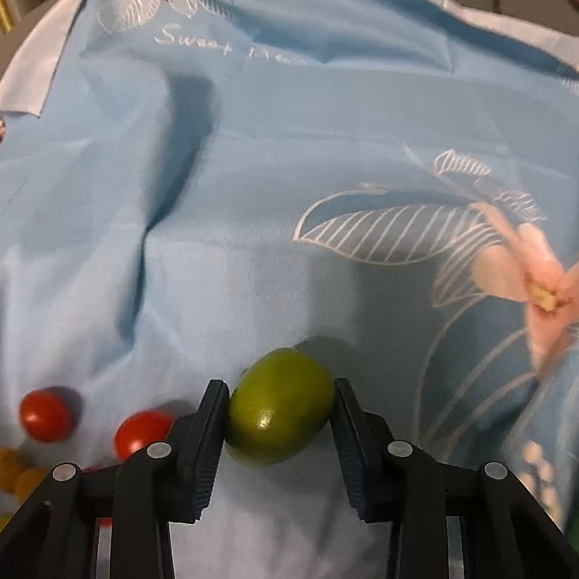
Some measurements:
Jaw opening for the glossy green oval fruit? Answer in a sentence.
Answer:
The real-world width of the glossy green oval fruit is close to 3.0 centimetres.
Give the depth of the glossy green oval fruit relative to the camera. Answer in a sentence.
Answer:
The glossy green oval fruit appears at a camera distance of 9.5 centimetres.
